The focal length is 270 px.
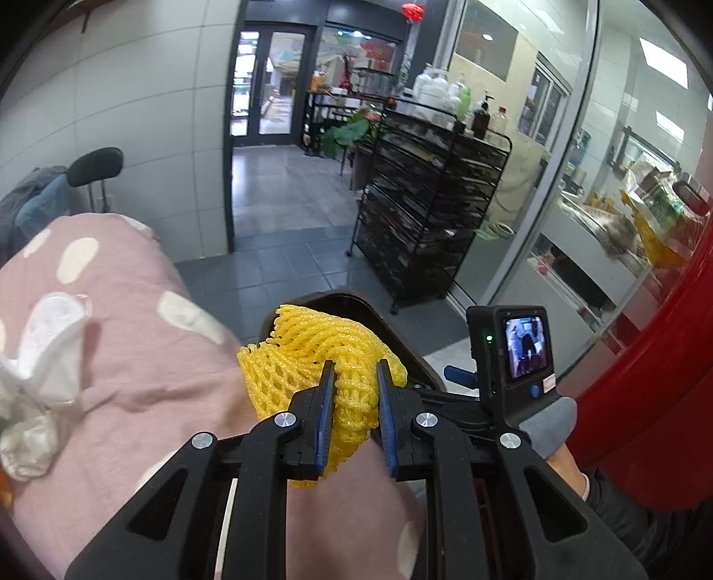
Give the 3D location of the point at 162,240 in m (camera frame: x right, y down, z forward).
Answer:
(-0.983, -0.297, 1.096)

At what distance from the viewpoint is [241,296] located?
1.154m

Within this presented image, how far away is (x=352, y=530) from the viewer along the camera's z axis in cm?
12.1

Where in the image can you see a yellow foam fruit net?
[311,348]

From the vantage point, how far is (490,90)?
1.208 m

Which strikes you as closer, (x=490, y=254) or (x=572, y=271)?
(x=572, y=271)

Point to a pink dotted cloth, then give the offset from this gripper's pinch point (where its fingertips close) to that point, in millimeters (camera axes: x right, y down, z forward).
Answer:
(133,335), offset (-172, -8, 26)

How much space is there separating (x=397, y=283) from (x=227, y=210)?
2.937ft

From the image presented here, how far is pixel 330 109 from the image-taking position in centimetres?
337.5

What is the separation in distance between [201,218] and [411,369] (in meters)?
1.223

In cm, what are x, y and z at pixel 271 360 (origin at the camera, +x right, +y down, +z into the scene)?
(-3.9, 2.8, 11.8)

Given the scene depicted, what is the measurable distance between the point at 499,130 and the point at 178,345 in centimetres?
121.3

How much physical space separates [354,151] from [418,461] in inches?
84.68

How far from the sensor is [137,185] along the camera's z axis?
847 millimetres

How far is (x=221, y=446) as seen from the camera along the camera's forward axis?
6.6cm

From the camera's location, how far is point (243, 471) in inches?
2.06

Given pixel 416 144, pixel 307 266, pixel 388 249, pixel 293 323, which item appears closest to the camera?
pixel 293 323

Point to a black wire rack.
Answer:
(428,214)

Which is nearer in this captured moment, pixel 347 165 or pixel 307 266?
pixel 307 266

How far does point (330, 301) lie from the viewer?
1.634 ft
